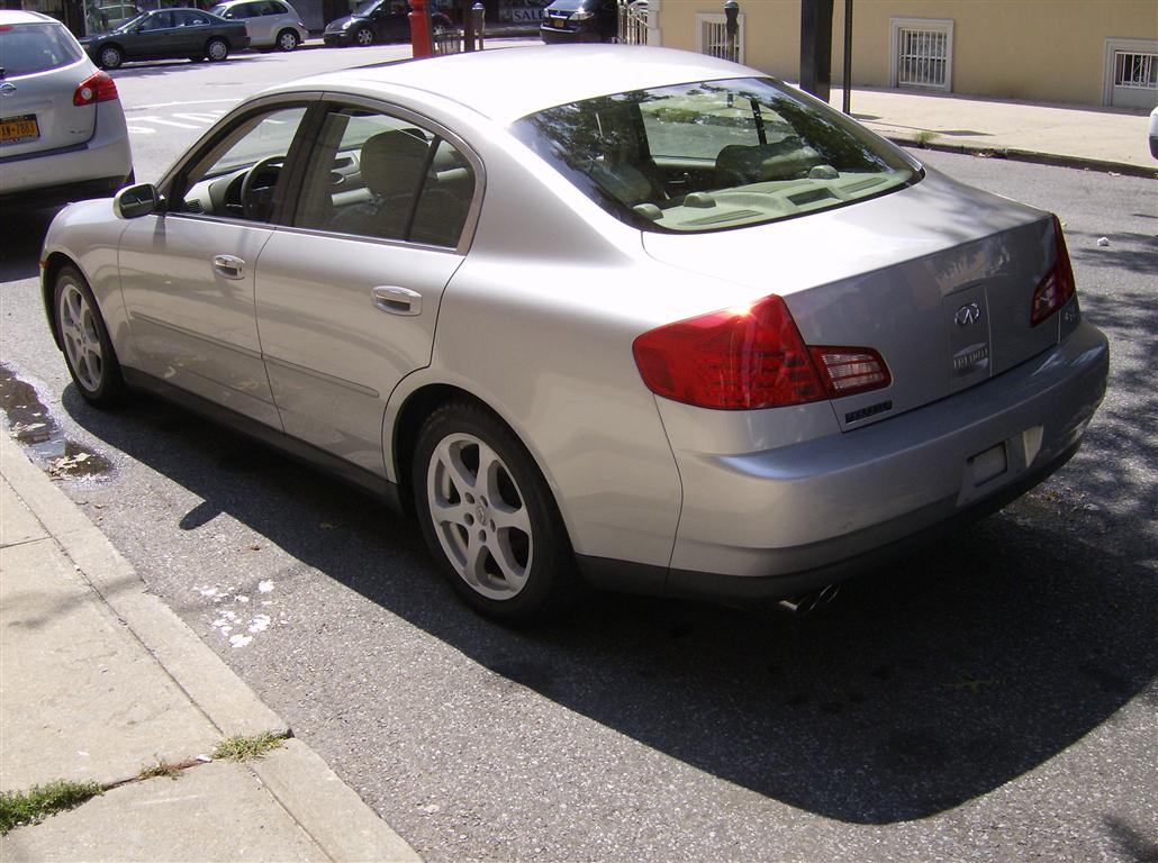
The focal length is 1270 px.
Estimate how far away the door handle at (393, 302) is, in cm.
345.8
